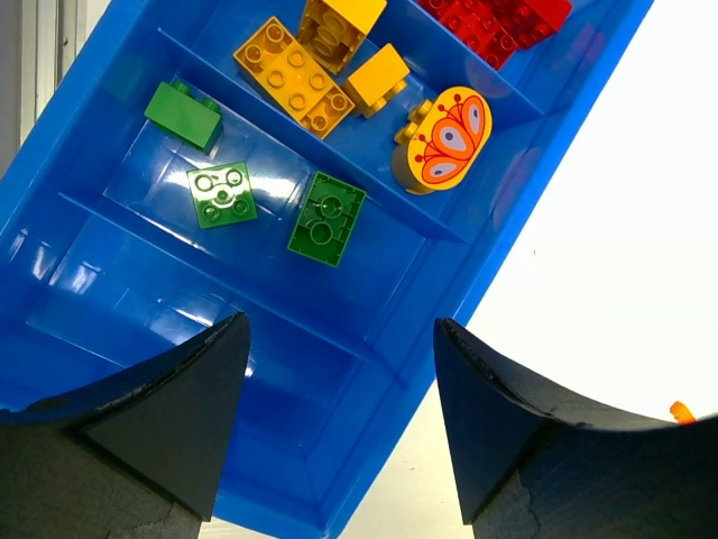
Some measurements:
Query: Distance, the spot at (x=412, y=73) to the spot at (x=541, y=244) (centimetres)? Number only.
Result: 15.2
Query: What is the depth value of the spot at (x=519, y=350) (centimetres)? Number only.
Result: 32.8
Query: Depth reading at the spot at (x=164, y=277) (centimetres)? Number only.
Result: 25.5
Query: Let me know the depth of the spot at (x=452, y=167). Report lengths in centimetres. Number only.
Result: 25.4
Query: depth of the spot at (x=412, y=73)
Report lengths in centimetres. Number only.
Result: 27.1
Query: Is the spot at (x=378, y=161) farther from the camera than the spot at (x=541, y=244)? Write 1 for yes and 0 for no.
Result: 0
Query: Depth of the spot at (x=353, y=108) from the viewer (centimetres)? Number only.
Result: 25.9
